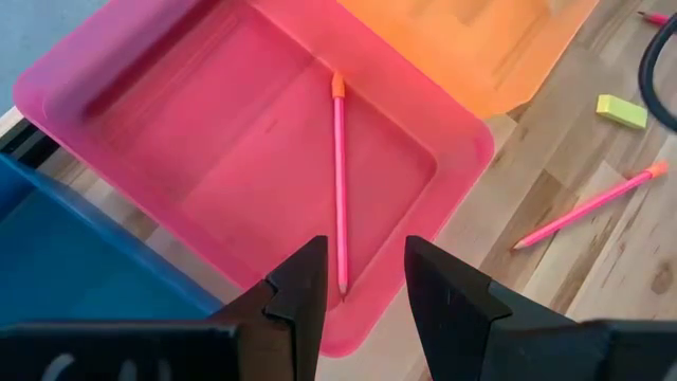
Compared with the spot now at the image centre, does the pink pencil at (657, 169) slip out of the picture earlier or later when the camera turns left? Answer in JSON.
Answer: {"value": "earlier"}
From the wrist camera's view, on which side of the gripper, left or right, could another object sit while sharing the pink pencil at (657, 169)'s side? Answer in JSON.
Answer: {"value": "right"}
